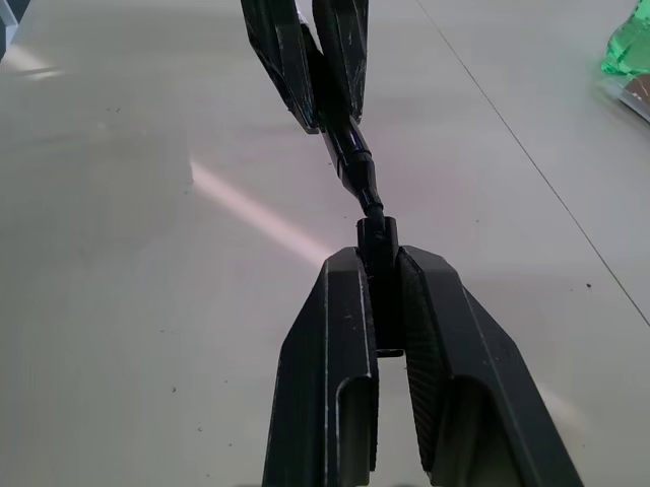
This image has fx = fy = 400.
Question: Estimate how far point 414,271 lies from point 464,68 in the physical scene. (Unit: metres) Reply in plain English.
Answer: Best guess: 0.378 m.

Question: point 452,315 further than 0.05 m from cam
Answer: yes

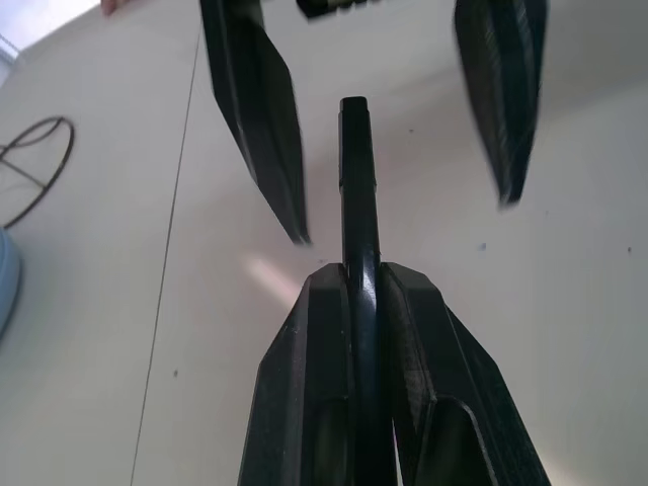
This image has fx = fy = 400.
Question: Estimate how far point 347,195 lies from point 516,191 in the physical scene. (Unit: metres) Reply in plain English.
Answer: Best guess: 0.040 m.

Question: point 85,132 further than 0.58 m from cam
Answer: no

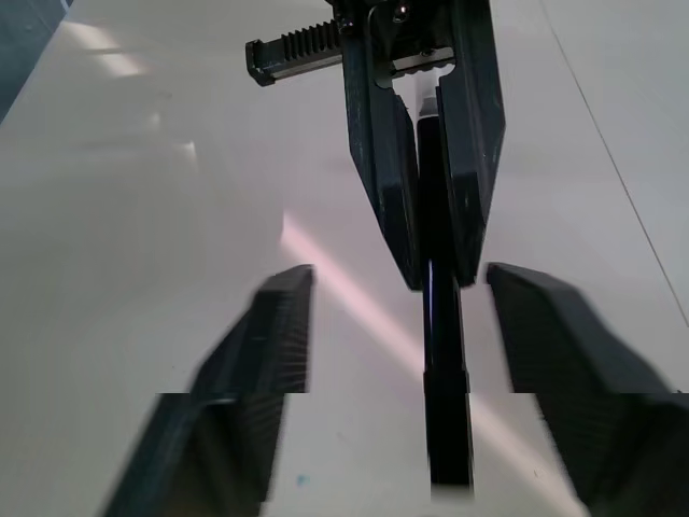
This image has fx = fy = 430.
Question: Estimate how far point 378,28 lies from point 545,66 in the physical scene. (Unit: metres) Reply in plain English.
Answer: Best guess: 0.307 m.

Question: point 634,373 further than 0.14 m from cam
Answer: no

